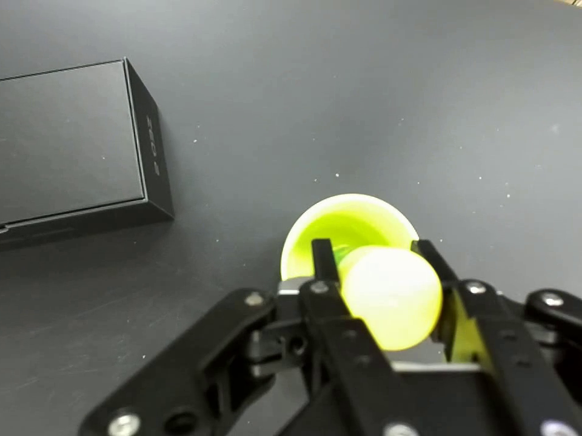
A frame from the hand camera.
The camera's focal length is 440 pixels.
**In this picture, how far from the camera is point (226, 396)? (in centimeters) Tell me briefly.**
It's roughly 10.3 centimeters from the lens.

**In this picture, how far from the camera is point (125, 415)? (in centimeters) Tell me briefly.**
It's roughly 8.1 centimeters from the lens.

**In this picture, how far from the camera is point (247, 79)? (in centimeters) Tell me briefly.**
It's roughly 38.0 centimeters from the lens.

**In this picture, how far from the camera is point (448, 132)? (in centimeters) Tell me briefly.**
It's roughly 37.8 centimeters from the lens.

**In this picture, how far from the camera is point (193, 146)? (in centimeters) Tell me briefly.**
It's roughly 37.0 centimeters from the lens.

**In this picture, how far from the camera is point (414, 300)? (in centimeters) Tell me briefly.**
It's roughly 13.8 centimeters from the lens.

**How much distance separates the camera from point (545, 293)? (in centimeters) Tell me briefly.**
I'd say 12.2 centimeters.

